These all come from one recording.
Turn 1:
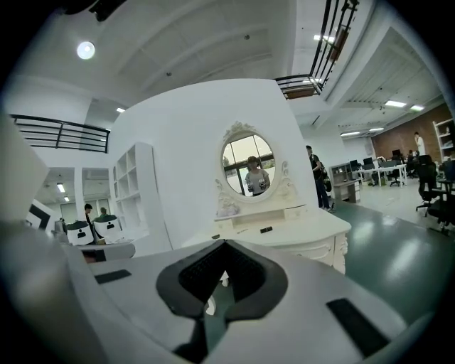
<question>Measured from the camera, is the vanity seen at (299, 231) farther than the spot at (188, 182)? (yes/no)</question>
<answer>no</answer>
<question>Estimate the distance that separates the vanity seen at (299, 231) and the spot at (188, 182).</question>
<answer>around 1.038 m</answer>
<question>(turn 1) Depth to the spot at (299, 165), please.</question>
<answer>around 0.752 m</answer>
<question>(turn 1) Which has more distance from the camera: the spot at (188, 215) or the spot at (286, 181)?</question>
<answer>the spot at (188, 215)</answer>
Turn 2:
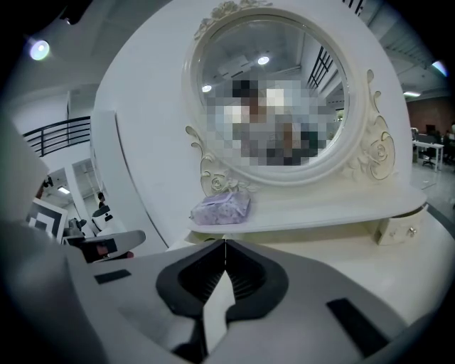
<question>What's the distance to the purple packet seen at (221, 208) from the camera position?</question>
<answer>around 0.268 m</answer>
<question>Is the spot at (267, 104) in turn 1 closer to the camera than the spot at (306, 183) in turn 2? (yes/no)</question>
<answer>no</answer>
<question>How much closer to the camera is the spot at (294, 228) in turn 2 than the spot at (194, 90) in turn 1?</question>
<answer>0.828 m</answer>
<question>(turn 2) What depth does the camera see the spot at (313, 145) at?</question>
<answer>around 0.234 m</answer>
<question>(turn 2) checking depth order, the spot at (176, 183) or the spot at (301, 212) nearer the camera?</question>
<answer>the spot at (301, 212)</answer>
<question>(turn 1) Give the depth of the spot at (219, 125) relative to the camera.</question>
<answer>around 0.943 m</answer>
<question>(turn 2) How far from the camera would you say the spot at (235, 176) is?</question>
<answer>around 0.341 m</answer>
